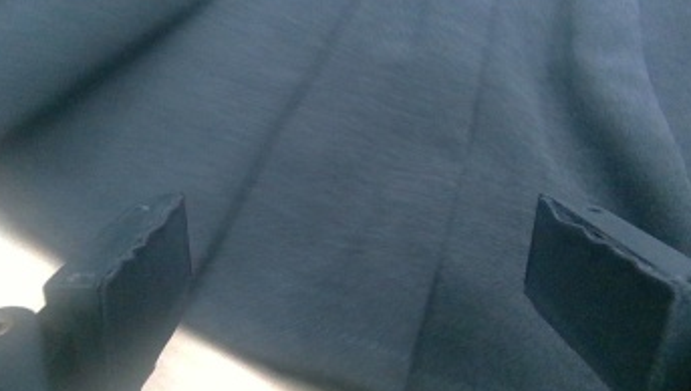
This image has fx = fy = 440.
1. what is distance of the spot at pixel (x=667, y=291) to the camera
1. 0.135 meters
2. 0.065 meters
3. 0.195 meters
4. 0.094 meters
2
2. In terms of distance from the camera, by what margin does the spot at pixel (x=327, y=49) exceed the spot at pixel (x=144, y=331)?
1. 0.134 meters
2. 0.065 meters
3. 0.093 meters
4. 0.045 meters
1
3. How far away from the viewer does the spot at pixel (x=214, y=184) sit?
1. 0.111 meters
2. 0.171 meters
3. 0.265 meters
2
4. How far is the spot at pixel (x=671, y=271) from the spot at pixel (x=653, y=267)? Give it in metres.
0.002 meters
5. What distance separates the spot at pixel (x=671, y=271) from the camera?
1. 0.067 meters
2. 0.016 meters
3. 0.138 meters
4. 0.033 meters
1
6. the depth at the spot at pixel (x=653, y=267)?
1. 0.069 meters
2. 0.113 meters
1
7. How far is the spot at pixel (x=81, y=365) from me, looking through this camera?
1. 0.234 meters
2. 0.454 meters
3. 0.121 meters
4. 0.062 meters
4
8. how far between the spot at pixel (x=81, y=365) and the spot at pixel (x=667, y=291)
1. 0.183 meters
2. 0.040 meters
3. 0.019 meters
4. 0.085 meters
4
